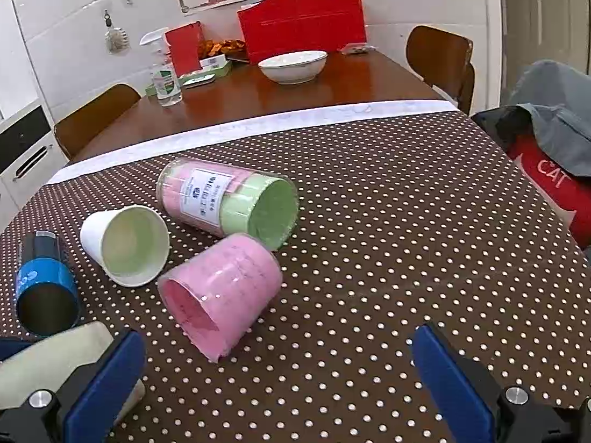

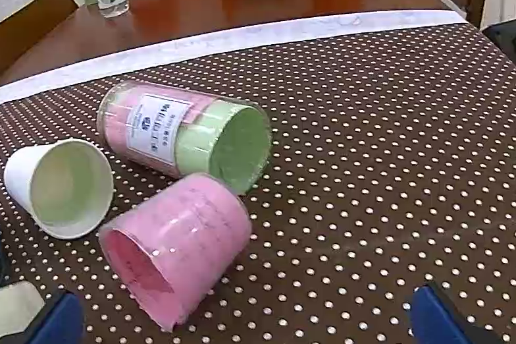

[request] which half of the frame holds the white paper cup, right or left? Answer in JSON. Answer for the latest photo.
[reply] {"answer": "left"}
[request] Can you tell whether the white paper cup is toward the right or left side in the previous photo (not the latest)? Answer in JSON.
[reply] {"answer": "left"}
